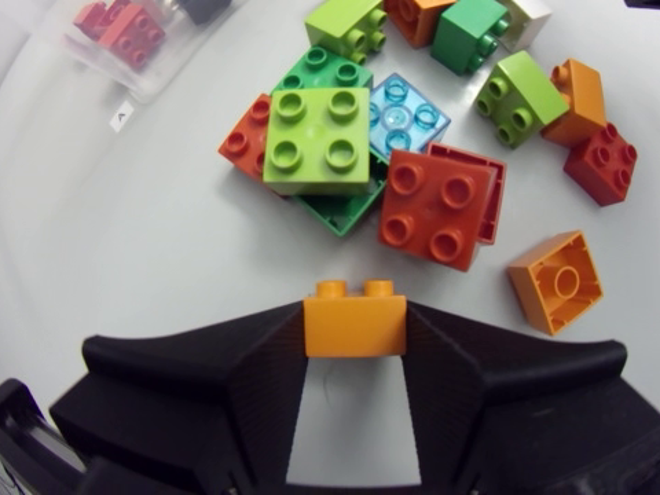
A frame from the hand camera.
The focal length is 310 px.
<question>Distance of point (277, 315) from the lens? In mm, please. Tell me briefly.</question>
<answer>Around 82 mm.</answer>
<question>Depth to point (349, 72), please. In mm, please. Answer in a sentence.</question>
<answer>It's about 112 mm away.</answer>
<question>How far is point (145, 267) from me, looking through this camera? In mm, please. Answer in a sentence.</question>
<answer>It's about 141 mm away.</answer>
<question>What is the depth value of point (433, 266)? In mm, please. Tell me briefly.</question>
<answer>Around 123 mm.</answer>
